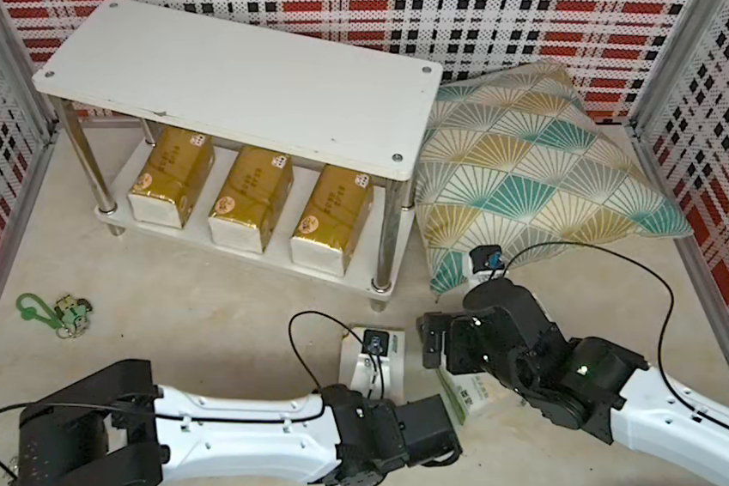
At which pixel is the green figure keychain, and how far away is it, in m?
(69, 317), 0.954 m
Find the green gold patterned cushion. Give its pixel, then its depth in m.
(515, 160), 0.953 m
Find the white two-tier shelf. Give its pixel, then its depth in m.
(294, 154), 0.739 m
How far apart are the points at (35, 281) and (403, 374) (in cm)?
61.1
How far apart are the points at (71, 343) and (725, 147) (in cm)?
108.9
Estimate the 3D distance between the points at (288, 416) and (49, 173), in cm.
81.1
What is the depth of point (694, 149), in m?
1.128
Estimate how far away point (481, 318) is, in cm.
62.1
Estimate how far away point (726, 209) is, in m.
1.030
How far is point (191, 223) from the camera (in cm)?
100.0
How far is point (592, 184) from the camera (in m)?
0.940
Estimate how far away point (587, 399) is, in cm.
55.3
